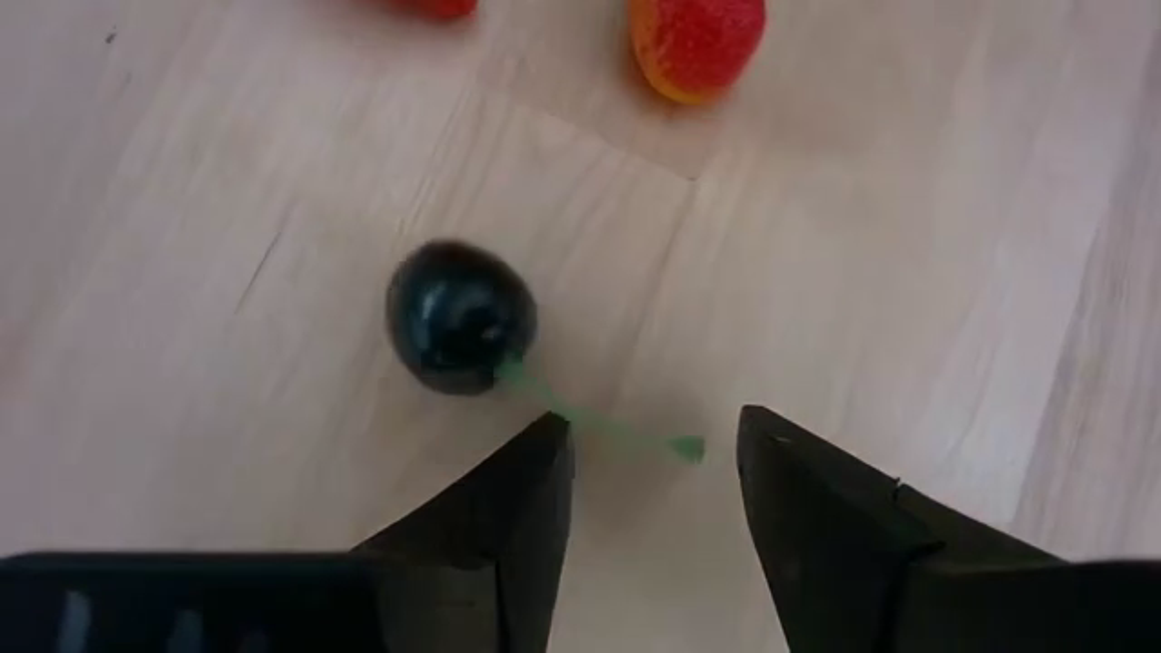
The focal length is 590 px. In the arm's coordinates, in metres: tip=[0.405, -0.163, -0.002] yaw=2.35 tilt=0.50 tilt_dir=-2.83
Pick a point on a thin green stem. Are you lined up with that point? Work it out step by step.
Thin green stem: at (617, 432)
Going straight down, the gripper lands at: (639, 434)
Gap right in the picture ~ -0.005 m
Gap up in the picture ~ 0.001 m
Picture right, in the arm's axes = (cos(yaw), sin(yaw)) = (cos(2.35), sin(2.35)) = (-0.703, 0.711)
Picture up, in the arm's axes = (-sin(yaw), cos(yaw)) = (-0.711, -0.703)
Move = gap right * picture right + gap up * picture up = -0.005 * (-0.703, 0.711) + 0.001 * (-0.711, -0.703) = (0.003, -0.004) m
New position = tip + move = (0.405, -0.163) + (0.003, -0.004) = (0.408, -0.167) m
Distance to move = sqrt(0.003**2 + (-0.004)**2) = 0.005 m
Lined up (within 0.02 m)? 0.005 < 0.02, so yes
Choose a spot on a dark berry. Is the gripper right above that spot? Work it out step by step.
Dark berry: at (461, 318)
Going straight down, the gripper lands at: (639, 434)
Gap right in the picture ~ -0.033 m
Gap up in the picture ~ 0.020 m
Picture right, in the arm's axes = (cos(yaw), sin(yaw)) = (cos(2.35), sin(2.35)) = (-0.703, 0.711)
Picture up, in the arm's axes = (-sin(yaw), cos(yaw)) = (-0.711, -0.703)
Move = gap right * picture right + gap up * picture up = -0.033 * (-0.703, 0.711) + 0.020 * (-0.711, -0.703) = (0.009, -0.038) m
New position = tip + move = (0.405, -0.163) + (0.009, -0.038) = (0.414, -0.201) m
Distance to move = sqrt(0.009**2 + (-0.038)**2) = 0.039 m
Lined up (within 0.02 m)? 0.039 >= 0.02, so no
